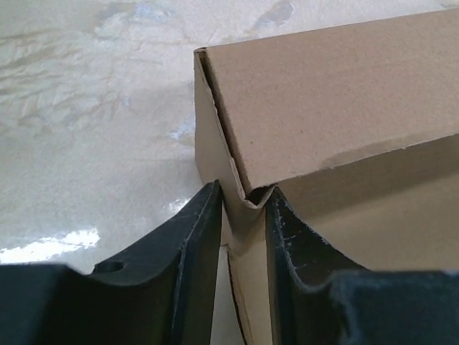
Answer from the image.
Tell me the distance from the viewpoint to the shallow brown corrugated-cardboard paper box seen at (368, 118). Report lengths in cm.
=> Roughly 10.8 centimeters.
The gripper needs to line up with the shallow brown corrugated-cardboard paper box seen at (368, 118); what side-to-side move does that take in cm?
=> 3.8 centimeters right.
